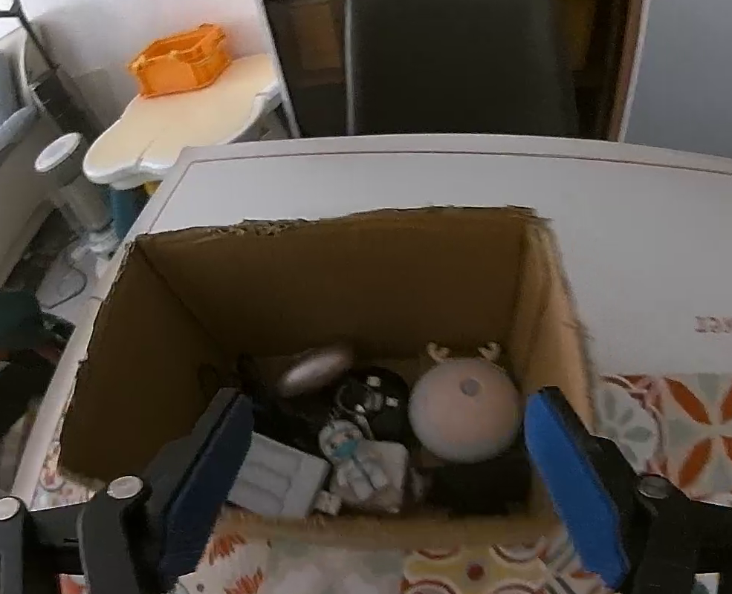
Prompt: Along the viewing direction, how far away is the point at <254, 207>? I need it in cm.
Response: 48.7 centimeters

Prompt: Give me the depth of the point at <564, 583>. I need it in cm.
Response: 23.2 centimeters

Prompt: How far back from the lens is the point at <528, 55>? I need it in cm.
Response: 66.4 centimeters

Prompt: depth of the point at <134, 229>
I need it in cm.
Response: 50.3 centimeters

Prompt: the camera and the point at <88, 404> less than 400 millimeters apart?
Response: yes

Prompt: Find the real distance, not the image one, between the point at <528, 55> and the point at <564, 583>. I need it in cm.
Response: 75.1 centimeters

